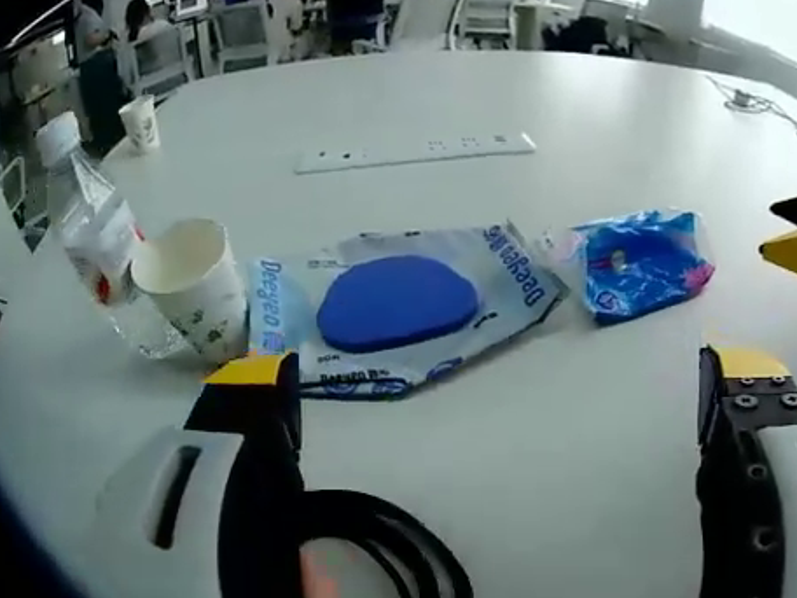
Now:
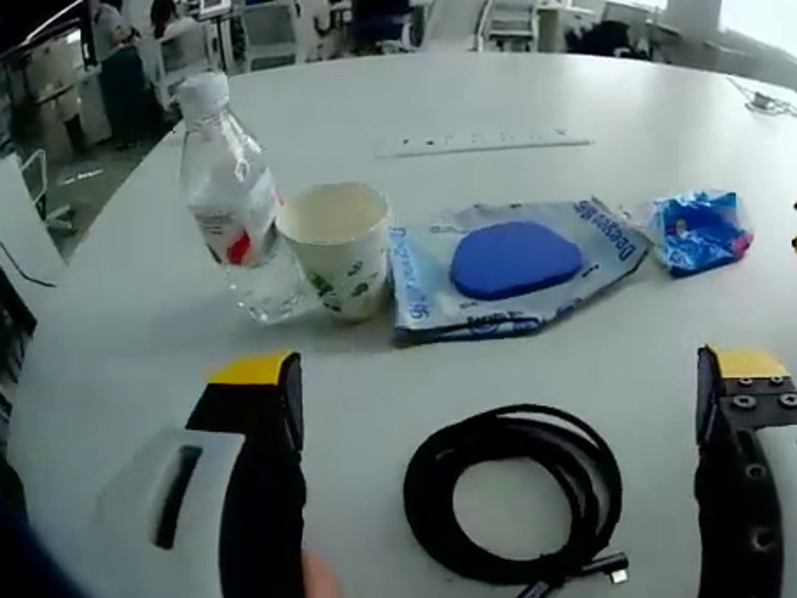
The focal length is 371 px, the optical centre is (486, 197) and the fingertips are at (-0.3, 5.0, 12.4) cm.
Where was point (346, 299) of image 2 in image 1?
[204, 344]
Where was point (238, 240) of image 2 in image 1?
[99, 281]
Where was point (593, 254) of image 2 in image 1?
[492, 298]
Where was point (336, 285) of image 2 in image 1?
[189, 331]
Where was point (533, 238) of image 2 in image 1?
[423, 276]
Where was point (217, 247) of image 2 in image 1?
[88, 286]
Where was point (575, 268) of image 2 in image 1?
[467, 315]
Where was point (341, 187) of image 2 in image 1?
[191, 224]
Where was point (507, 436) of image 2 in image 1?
[345, 517]
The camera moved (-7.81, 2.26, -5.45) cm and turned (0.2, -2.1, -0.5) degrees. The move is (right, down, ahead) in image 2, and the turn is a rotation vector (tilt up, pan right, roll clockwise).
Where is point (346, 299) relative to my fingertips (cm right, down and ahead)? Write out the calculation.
In image 1: (204, 344)
Lens distortion: too large to triangulate
Estimated depth ~ 22.9 cm
Right of the camera ~ -9.3 cm
Down from the camera ~ 6.8 cm
Offset = (right, down, depth) - fingertips = (-9.3, 6.8, 22.9) - (-0.3, 5.0, 12.4) = (-9.0, 1.8, 10.5) cm
Would closing now pinch that exact spot? no
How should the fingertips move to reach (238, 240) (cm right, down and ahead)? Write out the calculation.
In image 1: (99, 281)
Lens distortion: too large to triangulate
Estimated depth ~ 18.6 cm
Right of the camera ~ -14.9 cm
Down from the camera ~ 2.6 cm
Offset = (right, down, depth) - fingertips = (-14.9, 2.6, 18.6) - (-0.3, 5.0, 12.4) = (-14.6, -2.4, 6.2) cm
Would closing now pinch that exact spot? no
